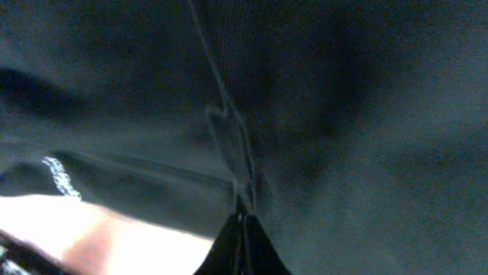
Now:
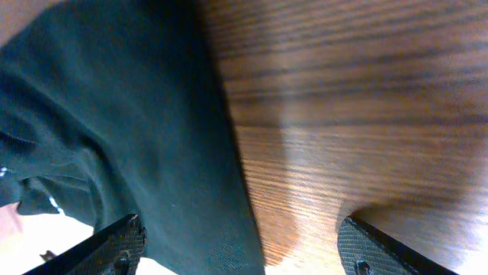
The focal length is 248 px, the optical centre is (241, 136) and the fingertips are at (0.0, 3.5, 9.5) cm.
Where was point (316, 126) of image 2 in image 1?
out of view
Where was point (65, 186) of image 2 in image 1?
[106, 167]
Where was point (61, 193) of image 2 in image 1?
[91, 174]
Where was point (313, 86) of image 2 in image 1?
out of view
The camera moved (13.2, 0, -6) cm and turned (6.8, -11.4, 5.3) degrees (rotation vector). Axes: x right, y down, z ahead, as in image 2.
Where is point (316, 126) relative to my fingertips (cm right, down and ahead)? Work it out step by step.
Same point in image 1: out of view, so can't triangulate
Depth ≈ 9.0 cm
Right of the camera = (x − centre x) × depth ÷ focal length = (316 − 241) × 9.0 ÷ 248 = 2.7 cm
Down from the camera = (y − centre y) × depth ÷ focal length = (126 − 136) × 9.0 ÷ 248 = -0.4 cm
From the fingertips = (right, down, depth) − fingertips = (2.7, -0.4, 9.0) − (0.0, 3.5, 9.5) = (2.7, -3.9, -0.5) cm
Between the fingers? no
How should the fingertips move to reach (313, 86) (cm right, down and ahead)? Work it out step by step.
Same point in image 1: out of view, so can't triangulate
Depth ≈ 8.6 cm
Right of the camera = (x − centre x) × depth ÷ focal length = (313 − 241) × 8.6 ÷ 248 = 2.5 cm
Down from the camera = (y − centre y) × depth ÷ focal length = (86 − 136) × 8.6 ÷ 248 = -1.7 cm
From the fingertips = (right, down, depth) − fingertips = (2.5, -1.7, 8.6) − (0.0, 3.5, 9.5) = (2.5, -5.2, -0.9) cm
Between the fingers? no
